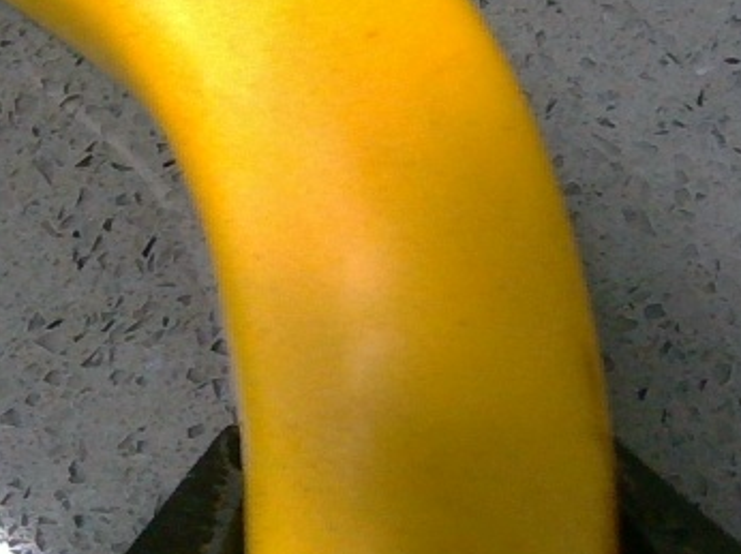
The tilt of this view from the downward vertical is 16°.
